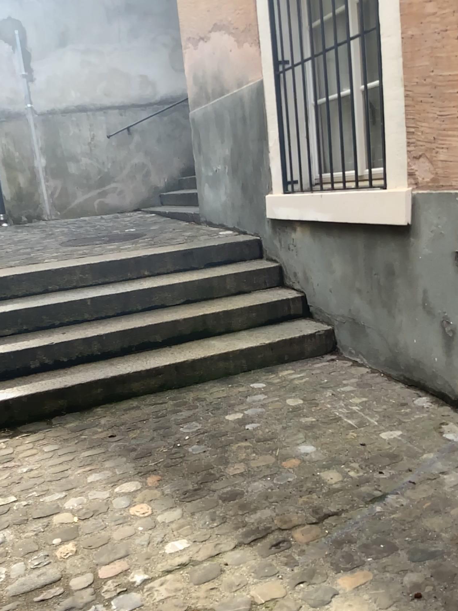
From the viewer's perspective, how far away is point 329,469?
2.13 meters

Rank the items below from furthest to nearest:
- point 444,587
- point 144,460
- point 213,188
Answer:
point 213,188, point 144,460, point 444,587

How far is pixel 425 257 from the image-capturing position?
255 centimetres

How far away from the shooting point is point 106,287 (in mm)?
3656

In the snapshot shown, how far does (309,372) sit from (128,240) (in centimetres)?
193

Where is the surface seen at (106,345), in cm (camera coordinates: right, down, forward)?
(-70, 23, 330)

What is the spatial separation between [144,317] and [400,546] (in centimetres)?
218

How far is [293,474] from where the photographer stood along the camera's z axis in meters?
2.12

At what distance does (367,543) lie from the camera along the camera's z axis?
1690 mm

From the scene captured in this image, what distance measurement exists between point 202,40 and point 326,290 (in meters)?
2.21

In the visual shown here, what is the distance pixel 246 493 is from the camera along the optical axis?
2.02 meters

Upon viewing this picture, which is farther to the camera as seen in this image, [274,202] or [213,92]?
[213,92]

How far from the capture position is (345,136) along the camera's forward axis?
11.1 feet

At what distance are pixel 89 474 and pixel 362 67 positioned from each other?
95.7 inches

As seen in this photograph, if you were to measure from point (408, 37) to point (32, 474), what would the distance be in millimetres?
2329

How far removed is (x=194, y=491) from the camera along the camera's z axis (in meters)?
2.08

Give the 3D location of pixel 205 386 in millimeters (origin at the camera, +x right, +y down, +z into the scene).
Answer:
(-126, 429, 3076)

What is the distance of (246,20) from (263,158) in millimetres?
993

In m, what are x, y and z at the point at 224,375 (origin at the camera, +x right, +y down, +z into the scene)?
(-0.03, 0.39, 3.22)

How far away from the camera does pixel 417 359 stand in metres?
2.72

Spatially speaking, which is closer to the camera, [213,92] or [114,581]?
[114,581]

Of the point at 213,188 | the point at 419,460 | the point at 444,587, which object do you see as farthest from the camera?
the point at 213,188
